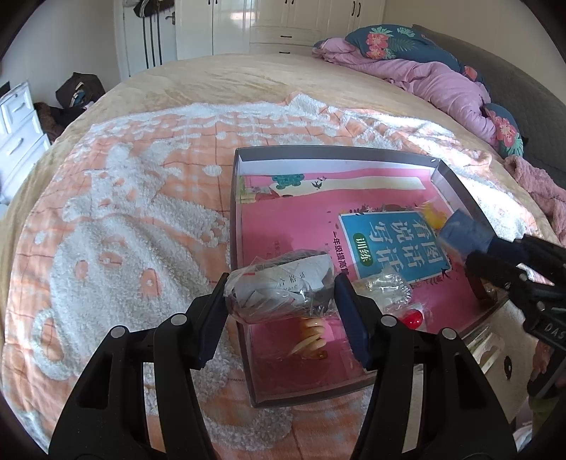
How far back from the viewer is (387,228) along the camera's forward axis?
8.19 inches

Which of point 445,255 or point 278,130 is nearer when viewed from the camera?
point 445,255

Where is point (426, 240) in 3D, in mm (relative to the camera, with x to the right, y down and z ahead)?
(160, 17, 204)

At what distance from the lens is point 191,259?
0.171m

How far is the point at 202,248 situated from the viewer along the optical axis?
0.593ft

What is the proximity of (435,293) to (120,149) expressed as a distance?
46.2 centimetres

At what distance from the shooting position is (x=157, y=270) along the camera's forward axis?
158 millimetres

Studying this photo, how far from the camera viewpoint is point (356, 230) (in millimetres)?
202

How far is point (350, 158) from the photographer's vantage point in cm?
24.9

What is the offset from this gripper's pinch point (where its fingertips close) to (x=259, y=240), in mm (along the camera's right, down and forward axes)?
(-20, -21, 60)

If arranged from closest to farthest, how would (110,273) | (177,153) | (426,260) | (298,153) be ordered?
1. (110,273)
2. (426,260)
3. (298,153)
4. (177,153)

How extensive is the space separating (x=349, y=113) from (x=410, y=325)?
1.435 ft

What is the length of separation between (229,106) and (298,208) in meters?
0.311

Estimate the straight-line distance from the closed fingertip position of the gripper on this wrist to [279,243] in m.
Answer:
0.063

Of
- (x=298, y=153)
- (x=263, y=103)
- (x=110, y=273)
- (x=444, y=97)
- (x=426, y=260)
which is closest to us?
(x=110, y=273)

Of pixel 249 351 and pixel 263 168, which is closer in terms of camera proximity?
pixel 249 351

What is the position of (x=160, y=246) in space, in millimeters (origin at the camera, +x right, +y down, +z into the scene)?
(-109, 19, 173)

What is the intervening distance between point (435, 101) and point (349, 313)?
1.183 meters

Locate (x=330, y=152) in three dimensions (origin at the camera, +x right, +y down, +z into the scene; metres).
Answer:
(0.056, -0.086, 0.242)

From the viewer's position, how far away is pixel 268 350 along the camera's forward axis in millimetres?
134

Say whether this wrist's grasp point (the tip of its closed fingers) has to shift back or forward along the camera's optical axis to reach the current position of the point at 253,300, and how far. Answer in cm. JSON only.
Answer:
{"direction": "back", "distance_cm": 3.7}

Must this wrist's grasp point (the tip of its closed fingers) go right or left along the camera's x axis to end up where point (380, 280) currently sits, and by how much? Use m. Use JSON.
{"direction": "right", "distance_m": 0.075}

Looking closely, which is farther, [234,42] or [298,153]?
[234,42]

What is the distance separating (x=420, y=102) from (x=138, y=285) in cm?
113.0

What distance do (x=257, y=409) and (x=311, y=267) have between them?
0.347 ft

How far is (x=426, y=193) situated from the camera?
26.1 centimetres

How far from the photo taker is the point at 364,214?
0.217 meters
